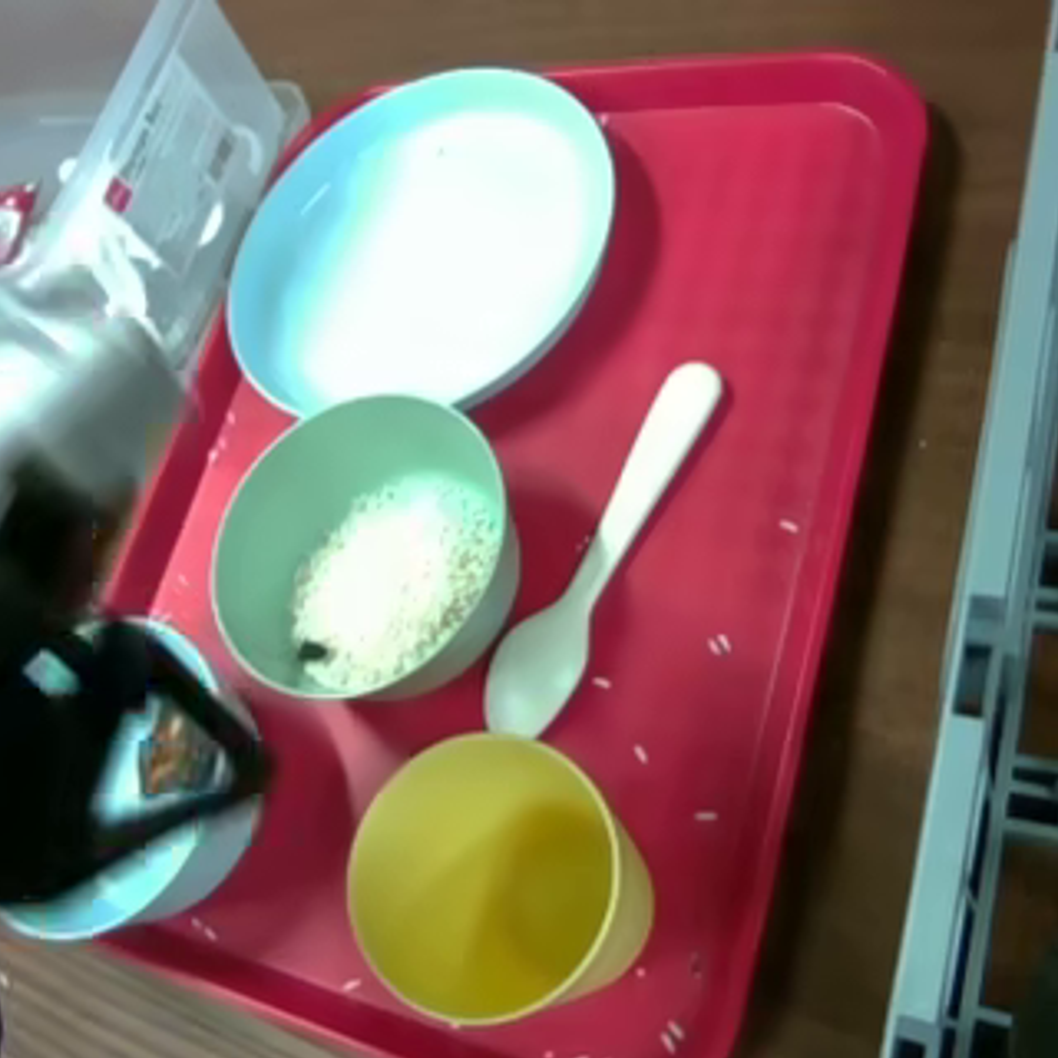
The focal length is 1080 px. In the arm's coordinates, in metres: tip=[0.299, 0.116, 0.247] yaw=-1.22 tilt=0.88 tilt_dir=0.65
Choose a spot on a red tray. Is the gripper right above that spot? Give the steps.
Red tray: pixel (768, 147)
Where the gripper would land: (804, 1029)
Offset right in the picture ≈ 0.021 m, after correcting for the viewing angle (in raw pixels, the point is left of the landing spot)
Offset up in the picture ≈ 0.332 m
Picture right, in the arm's axes = (cos(yaw), sin(yaw)) = (cos(-1.22), sin(-1.22)) = (0.344, -0.939)
Picture up, in the arm's axes = (-sin(yaw), cos(yaw)) = (0.939, 0.344)
Move = offset right * picture right + offset up * picture up = 0.021 * (0.344, -0.939) + 0.332 * (0.939, 0.344) = (0.319, 0.094) m
New position = tip + move = (0.299, 0.116) + (0.319, 0.094) = (0.618, 0.210) m
Length of the move = sqrt(0.319^2 + 0.094^2) = 0.333 m
Lined up (within 0.02 m)? 0.333 >= 0.02, so no
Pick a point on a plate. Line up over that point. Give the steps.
Plate: pixel (431, 226)
Where the gripper would land: (804, 1029)
Offset right in the picture ≈ -0.129 m
Offset up in the picture ≈ 0.337 m
Picture right, in the arm's axes = (cos(yaw), sin(yaw)) = (cos(-1.22), sin(-1.22)) = (0.344, -0.939)
Picture up, in the arm's axes = (-sin(yaw), cos(yaw)) = (0.939, 0.344)
Move = offset right * picture right + offset up * picture up = -0.129 * (0.344, -0.939) + 0.337 * (0.939, 0.344) = (0.272, 0.237) m
New position = tip + move = (0.299, 0.116) + (0.272, 0.237) = (0.571, 0.353) m
Length of the move = sqrt(0.272^2 + 0.237^2) = 0.361 m
Lined up before the move (within 0.02 m)? 0.361 >= 0.02, so no
